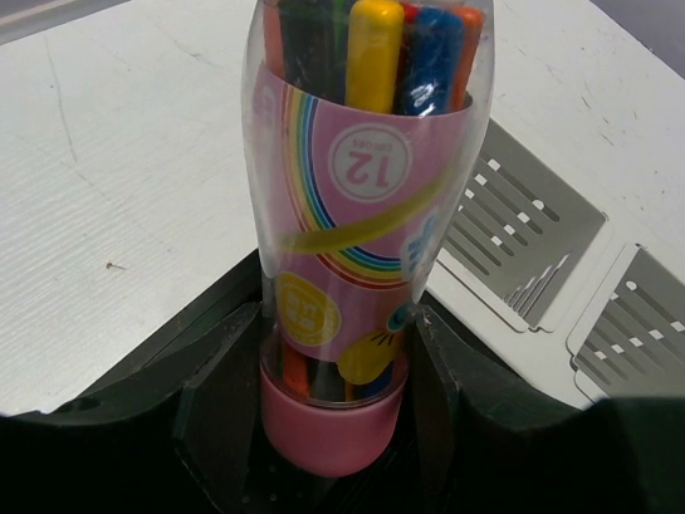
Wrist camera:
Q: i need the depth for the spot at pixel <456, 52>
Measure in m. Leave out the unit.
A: 0.085
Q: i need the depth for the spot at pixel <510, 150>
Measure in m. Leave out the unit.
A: 0.225
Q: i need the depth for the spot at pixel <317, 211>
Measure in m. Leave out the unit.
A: 0.100
